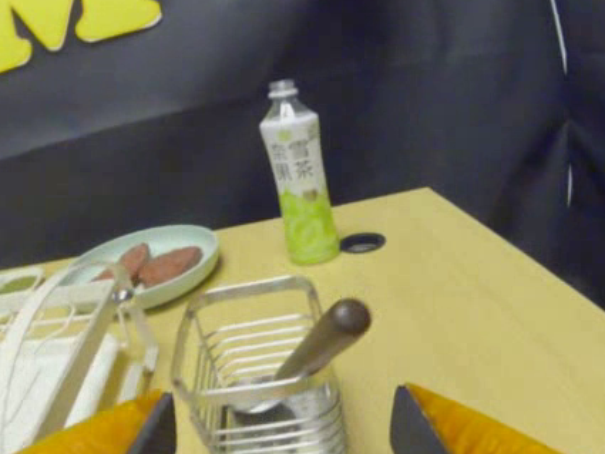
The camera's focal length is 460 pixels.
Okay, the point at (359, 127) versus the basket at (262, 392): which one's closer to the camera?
That would be the basket at (262, 392).

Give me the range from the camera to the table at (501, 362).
Looks like 26.4 cm.

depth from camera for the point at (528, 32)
Somewhere near 71.3 cm.

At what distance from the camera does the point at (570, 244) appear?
Roughly 85.6 cm from the viewpoint.

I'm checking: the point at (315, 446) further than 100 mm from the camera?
Yes

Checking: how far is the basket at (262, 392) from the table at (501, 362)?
Around 17.0 cm.

